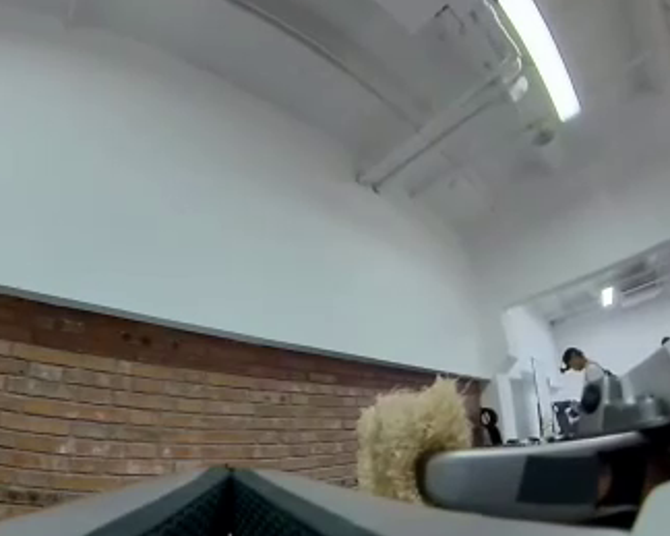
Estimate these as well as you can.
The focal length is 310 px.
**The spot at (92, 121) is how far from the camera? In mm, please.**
about 1080mm

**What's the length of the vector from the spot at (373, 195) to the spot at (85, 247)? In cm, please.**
about 221.4cm

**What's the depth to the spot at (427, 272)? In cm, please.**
about 285.4cm

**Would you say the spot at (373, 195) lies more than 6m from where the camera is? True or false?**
false

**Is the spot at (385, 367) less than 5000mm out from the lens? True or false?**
true

